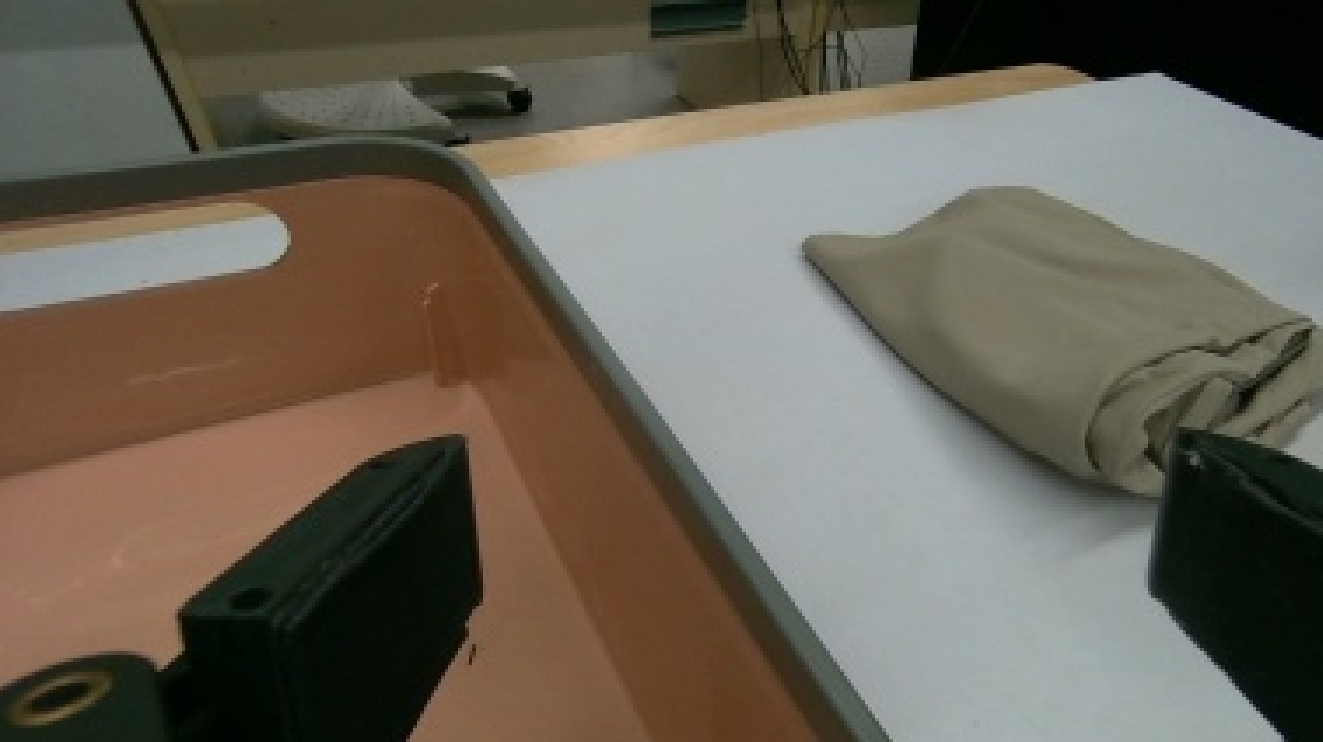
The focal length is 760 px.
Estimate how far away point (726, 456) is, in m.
0.268
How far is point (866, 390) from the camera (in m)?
0.301
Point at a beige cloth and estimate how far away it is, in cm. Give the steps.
Position in the image: (1090, 337)
Opposite edges: (875, 235), (1282, 439)
Apparent size = sqrt((1282 - 875)^2 + (439 - 235)^2) = 455 px
Actual size: about 18.1 cm
Depth = focal length * actual size / apparent size = 760 * 18.1 / 455 = 30.2 cm
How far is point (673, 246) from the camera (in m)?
0.371
